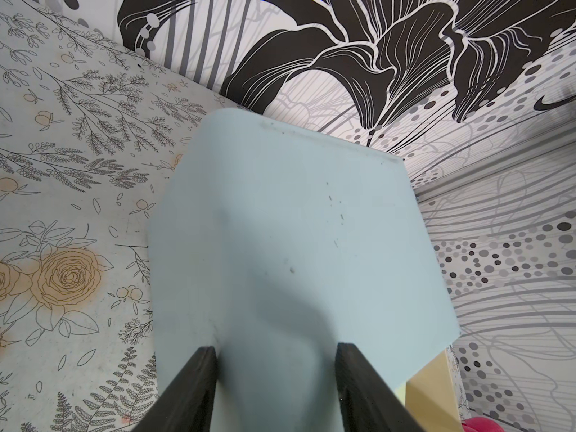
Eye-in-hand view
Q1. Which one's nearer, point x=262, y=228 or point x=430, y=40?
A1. point x=262, y=228

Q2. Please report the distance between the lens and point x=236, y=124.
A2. roughly 4.1 in

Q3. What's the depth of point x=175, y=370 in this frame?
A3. roughly 5.4 in

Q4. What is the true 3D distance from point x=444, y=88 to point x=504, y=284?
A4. roughly 15.8 in

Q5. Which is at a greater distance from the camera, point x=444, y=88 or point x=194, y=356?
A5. point x=444, y=88

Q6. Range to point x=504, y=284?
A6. roughly 20.7 in

